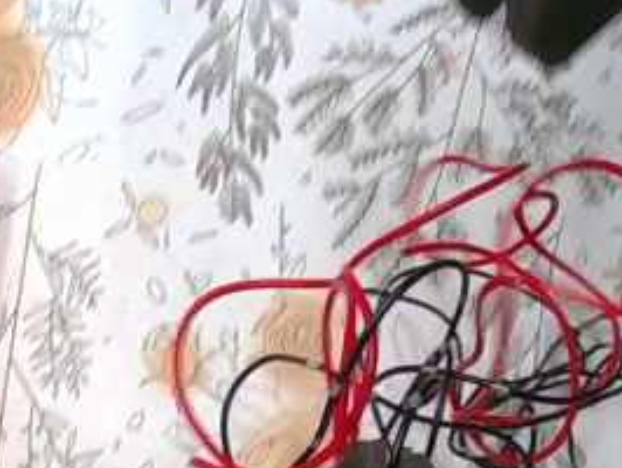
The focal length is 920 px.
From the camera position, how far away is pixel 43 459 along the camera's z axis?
10.55 inches

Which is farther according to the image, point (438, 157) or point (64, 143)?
point (64, 143)

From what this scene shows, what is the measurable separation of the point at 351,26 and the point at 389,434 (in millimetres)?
133

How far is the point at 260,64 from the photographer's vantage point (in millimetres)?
306

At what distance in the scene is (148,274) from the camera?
28.5cm

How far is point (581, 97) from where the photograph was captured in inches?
11.25

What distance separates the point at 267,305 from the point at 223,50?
0.088 m

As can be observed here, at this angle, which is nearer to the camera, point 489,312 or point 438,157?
point 489,312

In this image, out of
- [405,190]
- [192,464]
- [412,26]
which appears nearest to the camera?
[192,464]

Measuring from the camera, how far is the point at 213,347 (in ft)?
0.896

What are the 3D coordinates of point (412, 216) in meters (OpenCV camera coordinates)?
(0.031, -0.005, 0.279)

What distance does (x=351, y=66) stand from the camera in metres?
0.301

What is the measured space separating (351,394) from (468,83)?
0.106m

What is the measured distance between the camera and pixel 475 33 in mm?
299

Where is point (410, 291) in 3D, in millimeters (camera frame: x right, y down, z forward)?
(30, 17, 270)

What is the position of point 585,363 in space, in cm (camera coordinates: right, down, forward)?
(7.9, 3.7, 25.4)

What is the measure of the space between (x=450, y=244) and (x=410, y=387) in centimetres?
4.5

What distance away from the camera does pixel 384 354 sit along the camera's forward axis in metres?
0.264

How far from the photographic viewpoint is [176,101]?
0.306m

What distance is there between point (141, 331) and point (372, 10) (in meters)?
0.127

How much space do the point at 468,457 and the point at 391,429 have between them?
2.3 cm

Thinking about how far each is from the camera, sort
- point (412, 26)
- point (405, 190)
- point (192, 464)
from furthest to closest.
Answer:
point (412, 26) > point (405, 190) > point (192, 464)
